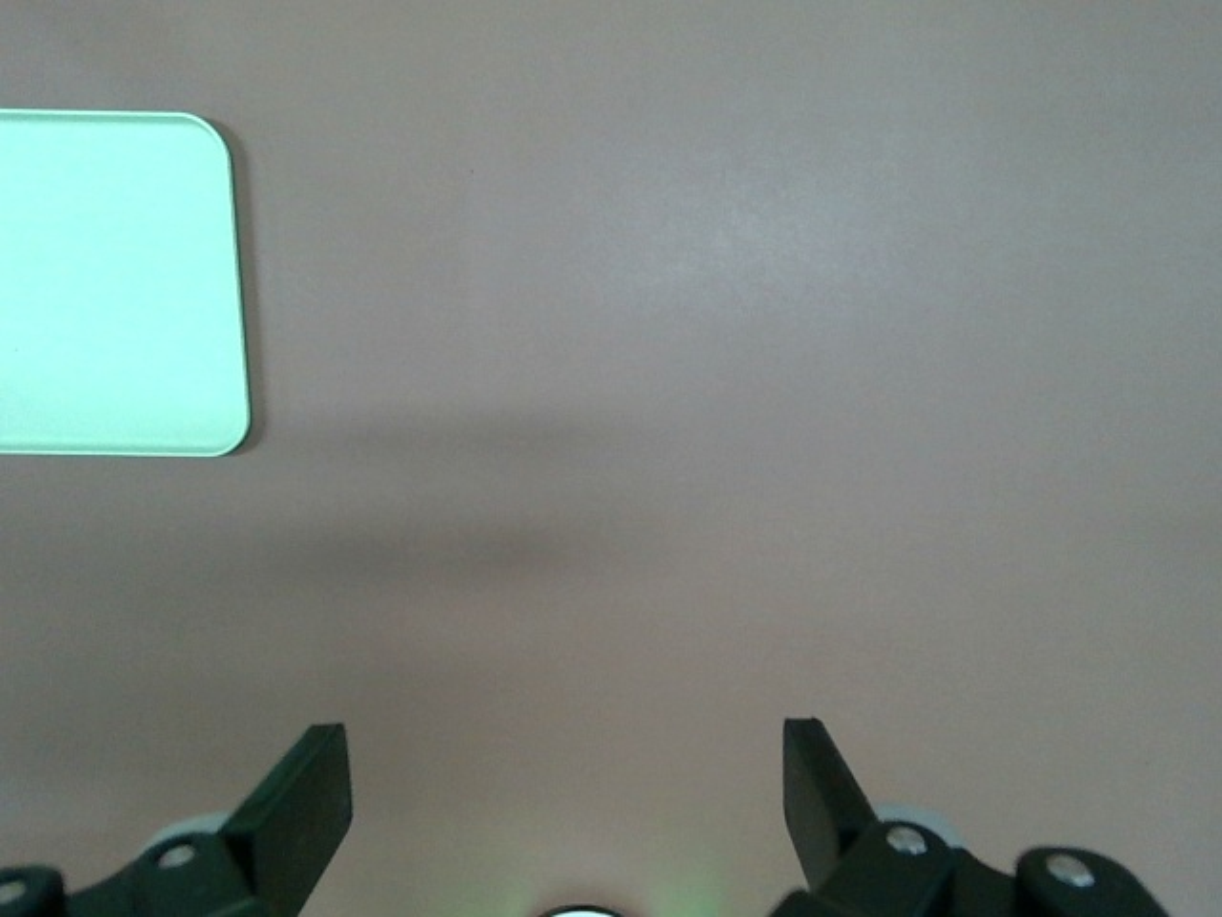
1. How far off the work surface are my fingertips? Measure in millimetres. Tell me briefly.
The tool tip's height over the work surface is 450 millimetres.
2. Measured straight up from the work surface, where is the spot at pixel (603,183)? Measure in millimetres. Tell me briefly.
The spot at pixel (603,183) is 0 millimetres above the work surface.
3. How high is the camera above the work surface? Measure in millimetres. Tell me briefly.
The lens's height over the work surface is 598 millimetres.
